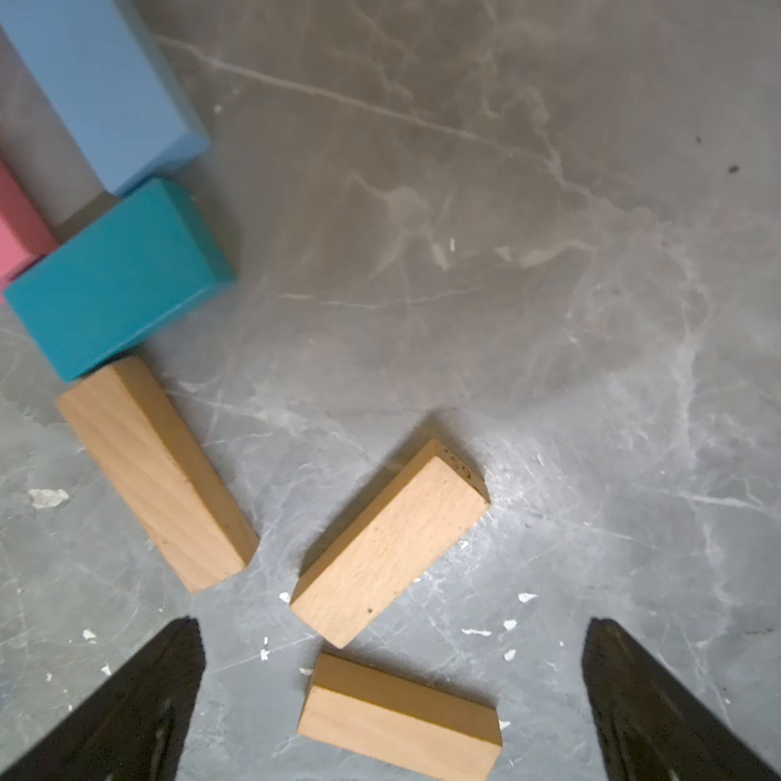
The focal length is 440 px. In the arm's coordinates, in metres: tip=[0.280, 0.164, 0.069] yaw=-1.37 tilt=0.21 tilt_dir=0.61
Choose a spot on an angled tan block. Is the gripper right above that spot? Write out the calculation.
Angled tan block: pixel (389, 547)
Spot straight below the gripper: (397, 518)
Gap right in the image ≈ -0.002 m
Gap up in the image ≈ -0.010 m
Image right, in the arm's axes = (cos(yaw), sin(yaw)) = (cos(-1.37), sin(-1.37)) = (0.199, -0.980)
Image up, in the arm's axes = (-sin(yaw), cos(yaw)) = (0.980, 0.199)
Move = gap right × image right + gap up × image up = -0.002 × (0.199, -0.980) + (-0.010) × (0.980, 0.199) = (-0.010, 0.000) m
Target = tip + move = (0.280, 0.164) + (-0.010, 0.000) = (0.270, 0.164) m
Distance to move = √((-0.010)² + 0.000²) = 0.010 m
Lined up (within 0.02 m)? 0.010 < 0.02, so yes
